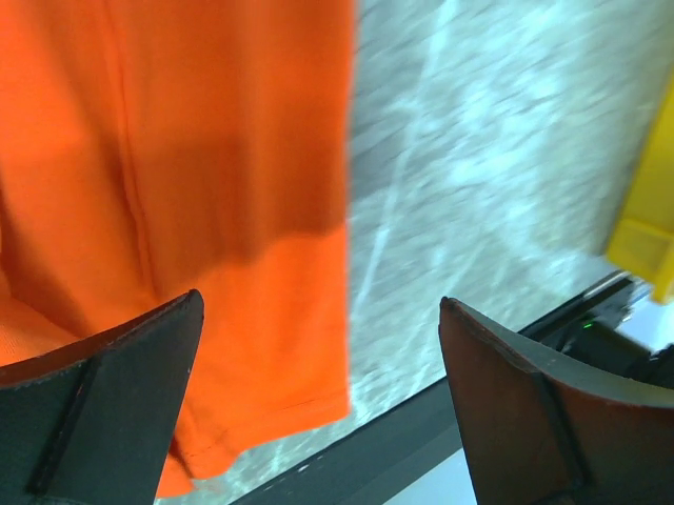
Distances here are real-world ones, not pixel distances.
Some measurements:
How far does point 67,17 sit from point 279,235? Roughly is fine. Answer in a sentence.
The segment joining point 279,235 and point 67,17 has a length of 4 in.
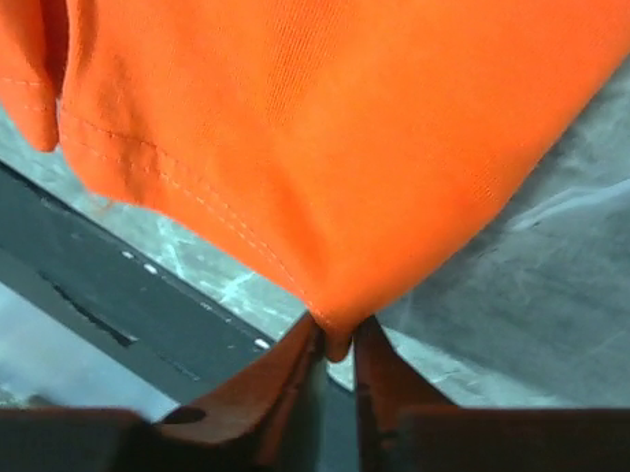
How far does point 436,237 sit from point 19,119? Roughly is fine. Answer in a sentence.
The segment joining point 19,119 and point 436,237 has a length of 4 in.
